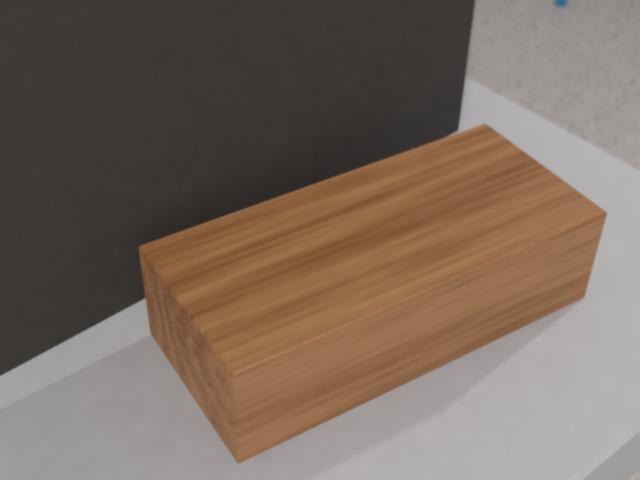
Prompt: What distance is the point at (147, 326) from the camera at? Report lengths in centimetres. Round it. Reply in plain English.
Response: The camera is separated from the point at (147, 326) by 28 centimeters.

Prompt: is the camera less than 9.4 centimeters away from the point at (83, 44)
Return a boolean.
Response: False

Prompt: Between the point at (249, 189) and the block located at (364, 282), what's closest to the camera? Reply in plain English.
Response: Of the point at (249, 189) and the block located at (364, 282), the shallower in depth is the block located at (364, 282).

